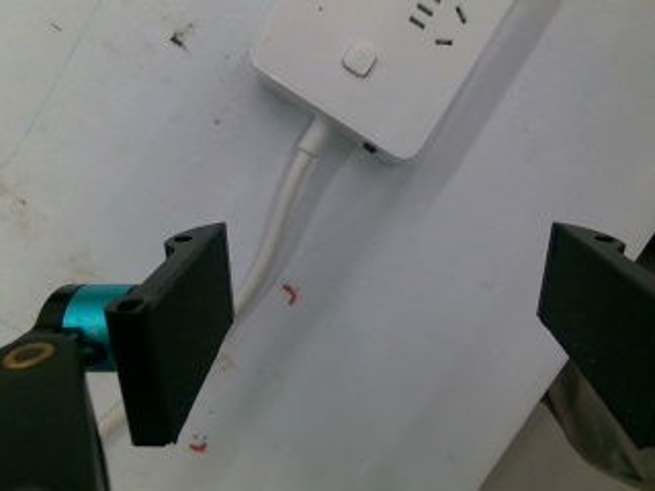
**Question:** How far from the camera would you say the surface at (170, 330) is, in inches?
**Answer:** 3.1 inches

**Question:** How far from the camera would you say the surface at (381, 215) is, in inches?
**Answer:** 8.9 inches

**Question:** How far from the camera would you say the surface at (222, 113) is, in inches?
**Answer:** 8.7 inches

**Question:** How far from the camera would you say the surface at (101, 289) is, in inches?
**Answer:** 3.4 inches

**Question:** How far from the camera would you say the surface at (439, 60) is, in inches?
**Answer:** 7.5 inches

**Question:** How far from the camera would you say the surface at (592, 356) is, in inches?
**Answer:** 3.5 inches

